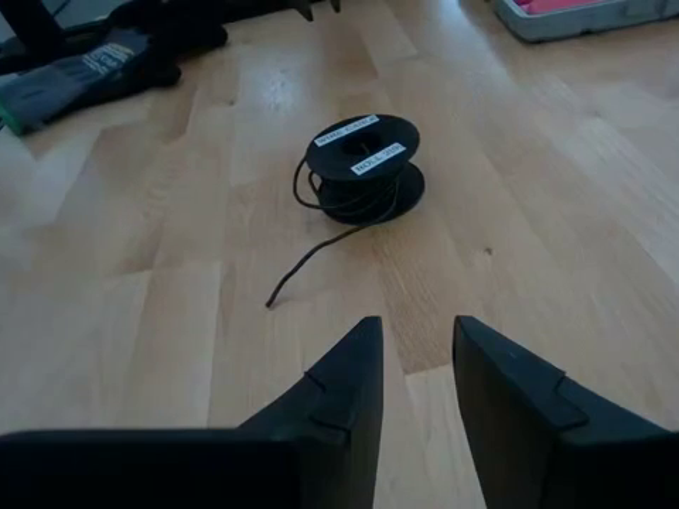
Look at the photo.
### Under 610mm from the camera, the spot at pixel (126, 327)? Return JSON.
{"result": true}

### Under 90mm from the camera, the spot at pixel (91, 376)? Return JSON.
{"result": false}

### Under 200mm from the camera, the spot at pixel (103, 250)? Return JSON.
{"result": false}

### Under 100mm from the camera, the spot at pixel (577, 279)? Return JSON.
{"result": false}

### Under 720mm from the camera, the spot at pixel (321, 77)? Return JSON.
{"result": true}

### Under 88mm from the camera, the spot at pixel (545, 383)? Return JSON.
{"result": true}

